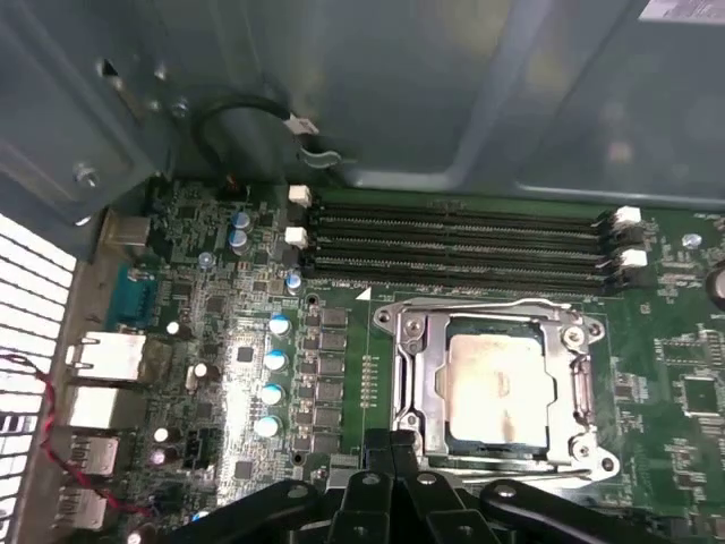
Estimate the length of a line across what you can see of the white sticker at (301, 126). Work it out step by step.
Physical size ~ 1.4 cm
Opposite edges: (285, 121), (318, 132)
Apparent size = sqrt((318 - 285)**2 + (132 - 121)**2) = 35 px
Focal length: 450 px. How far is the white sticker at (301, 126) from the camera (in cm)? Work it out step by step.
Distance from the camera = focal length * physical size / apparent size = 450 * 1.4 / 35 = 18.0 cm
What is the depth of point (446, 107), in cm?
16.4
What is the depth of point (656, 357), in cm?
19.7
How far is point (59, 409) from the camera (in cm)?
15.6
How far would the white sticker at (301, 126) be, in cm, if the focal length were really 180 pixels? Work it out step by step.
Distance from the camera = focal length * physical size / apparent size = 180 * 1.4 / 35 = 7.2 cm
